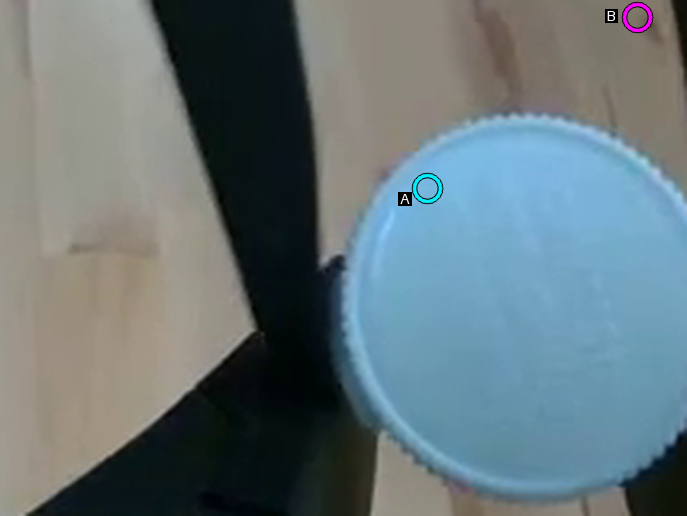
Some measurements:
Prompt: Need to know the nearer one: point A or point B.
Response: Point A

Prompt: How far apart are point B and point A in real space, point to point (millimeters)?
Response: 395 mm

